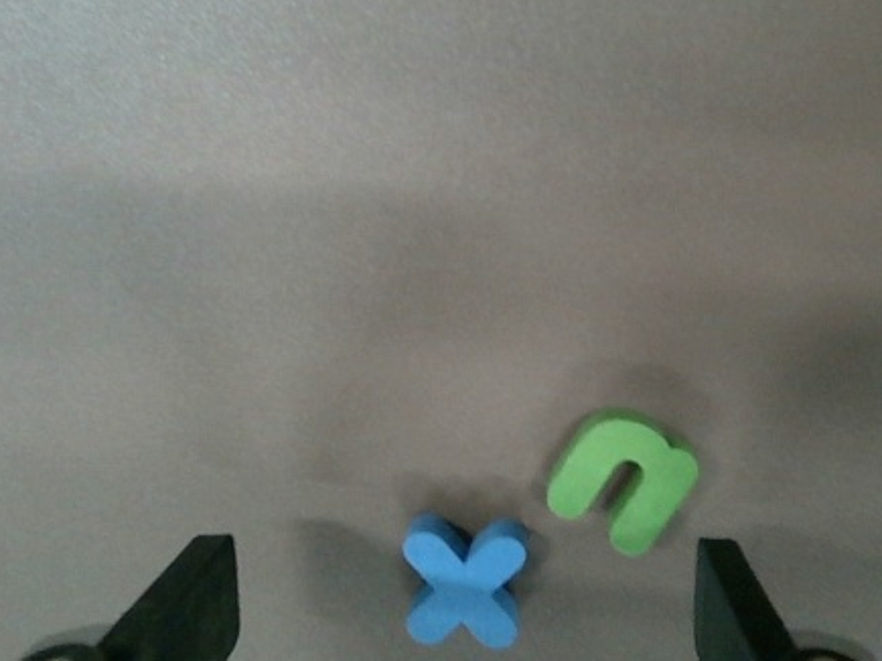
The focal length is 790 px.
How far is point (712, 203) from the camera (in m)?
0.150
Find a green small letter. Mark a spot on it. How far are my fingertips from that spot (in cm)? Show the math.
Where the fingertips would meet: at (466, 583), depth ≈ 16.4 cm
Green small letter: at (615, 438), depth ≈ 14.8 cm
Ahead = object depth − fingertip depth = 14.8 − 16.4 = -1.6 cm
Right of the fingertips ≈ 2.9 cm
Down from the fingertips ≈ -3.4 cm
Straight-line distance = √(ahead² + right² + down²) = √((-1.6)² + 2.9² + (-3.4)²) = 4.7 cm
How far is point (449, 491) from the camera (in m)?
0.160
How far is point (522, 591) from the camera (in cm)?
16.3
